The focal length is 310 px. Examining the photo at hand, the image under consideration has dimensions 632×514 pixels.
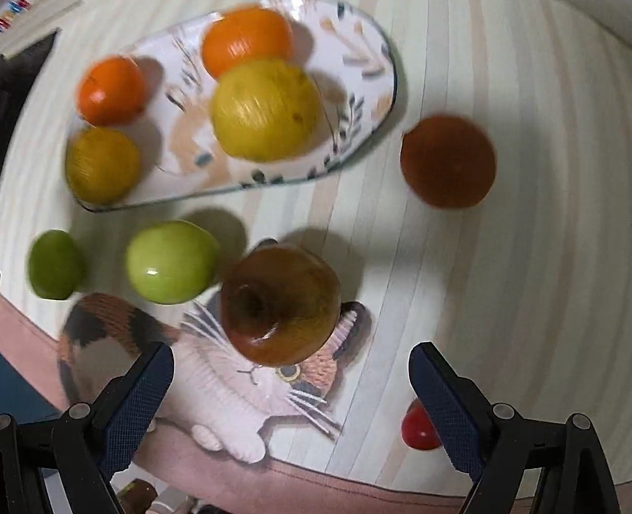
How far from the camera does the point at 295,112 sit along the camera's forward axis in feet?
0.46

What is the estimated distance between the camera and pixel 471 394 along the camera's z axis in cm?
7.7

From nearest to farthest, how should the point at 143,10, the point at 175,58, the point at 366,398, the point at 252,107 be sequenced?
the point at 252,107, the point at 366,398, the point at 175,58, the point at 143,10

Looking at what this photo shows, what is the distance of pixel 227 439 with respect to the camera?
19.6cm

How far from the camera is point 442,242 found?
18.3cm

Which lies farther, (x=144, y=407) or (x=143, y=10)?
(x=143, y=10)

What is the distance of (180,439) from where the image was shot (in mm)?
202

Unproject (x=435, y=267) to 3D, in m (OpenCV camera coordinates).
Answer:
(0.073, 0.006, 0.183)

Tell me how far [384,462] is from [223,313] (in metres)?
0.15

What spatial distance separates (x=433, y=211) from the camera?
7.27 inches

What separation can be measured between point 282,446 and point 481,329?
15.5 cm

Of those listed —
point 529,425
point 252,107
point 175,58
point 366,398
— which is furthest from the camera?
point 175,58

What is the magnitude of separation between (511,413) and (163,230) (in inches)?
7.13

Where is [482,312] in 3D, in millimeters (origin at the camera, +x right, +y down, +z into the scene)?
(106, 35, 177)

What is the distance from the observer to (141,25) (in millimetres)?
231

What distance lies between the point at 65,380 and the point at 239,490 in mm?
204

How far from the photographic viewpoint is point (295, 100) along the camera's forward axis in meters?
0.14

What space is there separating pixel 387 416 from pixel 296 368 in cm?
6.8

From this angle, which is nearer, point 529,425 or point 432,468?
point 529,425

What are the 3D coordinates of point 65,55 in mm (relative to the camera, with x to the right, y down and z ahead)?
(-327, -275, 252)

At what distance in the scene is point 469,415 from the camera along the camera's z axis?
0.07 m

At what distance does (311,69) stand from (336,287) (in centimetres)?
14.9

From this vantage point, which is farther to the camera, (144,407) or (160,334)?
(160,334)
